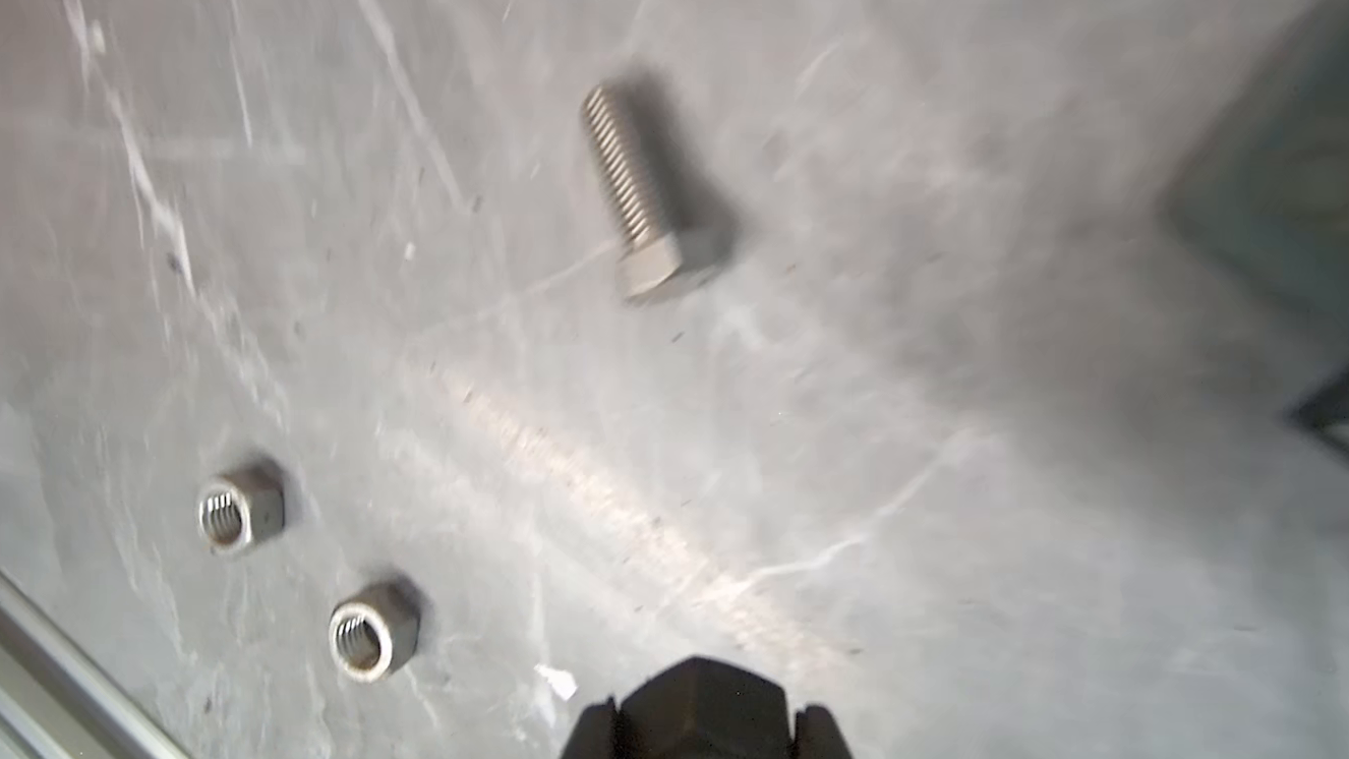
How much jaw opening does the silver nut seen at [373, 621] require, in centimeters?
About 2.8 centimetres across.
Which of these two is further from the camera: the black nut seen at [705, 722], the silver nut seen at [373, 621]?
The silver nut is further.
